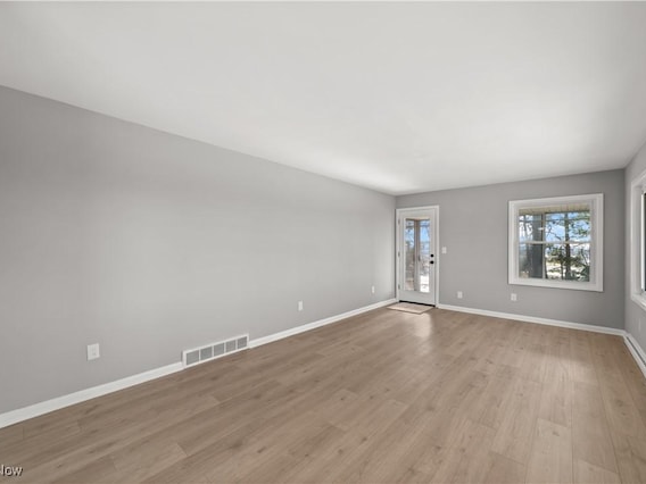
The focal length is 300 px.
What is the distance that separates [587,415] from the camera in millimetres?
2264

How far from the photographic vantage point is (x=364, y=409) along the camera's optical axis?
2.35 m

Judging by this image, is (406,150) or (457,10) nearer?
(457,10)

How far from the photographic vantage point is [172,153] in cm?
305

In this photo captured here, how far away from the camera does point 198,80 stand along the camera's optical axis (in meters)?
2.08

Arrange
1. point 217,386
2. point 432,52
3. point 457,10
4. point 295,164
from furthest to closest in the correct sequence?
point 295,164 > point 217,386 > point 432,52 > point 457,10

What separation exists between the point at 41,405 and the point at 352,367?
2.59 meters

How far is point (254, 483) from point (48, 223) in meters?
2.38

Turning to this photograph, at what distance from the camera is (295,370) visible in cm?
306

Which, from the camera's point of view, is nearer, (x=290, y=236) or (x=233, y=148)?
(x=233, y=148)

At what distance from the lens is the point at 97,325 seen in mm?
2538

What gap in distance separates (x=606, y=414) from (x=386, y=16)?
3147 mm

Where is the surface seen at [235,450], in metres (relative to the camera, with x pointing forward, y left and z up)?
(1.90, 0.55, -1.32)

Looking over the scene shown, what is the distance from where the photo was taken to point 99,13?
148 centimetres

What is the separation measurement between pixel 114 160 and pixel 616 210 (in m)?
6.27

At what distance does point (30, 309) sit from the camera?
224 cm

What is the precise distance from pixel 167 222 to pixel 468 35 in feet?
9.36

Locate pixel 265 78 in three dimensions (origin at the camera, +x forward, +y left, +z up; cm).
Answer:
(206, 39, 112)

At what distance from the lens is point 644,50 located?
172cm

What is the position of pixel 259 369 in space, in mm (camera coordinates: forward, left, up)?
(3079, 646, -1310)

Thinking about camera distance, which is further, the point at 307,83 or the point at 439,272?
the point at 439,272

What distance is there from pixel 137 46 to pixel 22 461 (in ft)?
8.36

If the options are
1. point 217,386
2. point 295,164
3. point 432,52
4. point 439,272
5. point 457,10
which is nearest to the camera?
point 457,10
